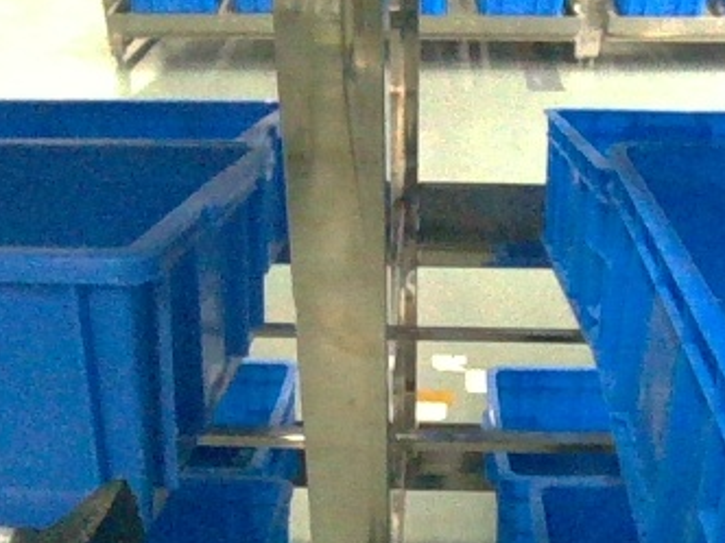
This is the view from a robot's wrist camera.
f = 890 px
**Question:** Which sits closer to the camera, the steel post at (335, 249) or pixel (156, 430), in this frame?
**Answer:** steel post at (335, 249)

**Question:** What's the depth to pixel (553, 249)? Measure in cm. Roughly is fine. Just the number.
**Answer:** 95

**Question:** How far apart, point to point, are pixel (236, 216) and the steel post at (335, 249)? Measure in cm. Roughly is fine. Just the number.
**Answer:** 36

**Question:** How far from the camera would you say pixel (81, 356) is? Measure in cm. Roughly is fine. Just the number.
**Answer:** 48

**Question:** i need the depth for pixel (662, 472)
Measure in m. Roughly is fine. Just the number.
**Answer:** 0.43

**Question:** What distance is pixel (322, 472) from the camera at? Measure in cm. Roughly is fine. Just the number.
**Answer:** 40

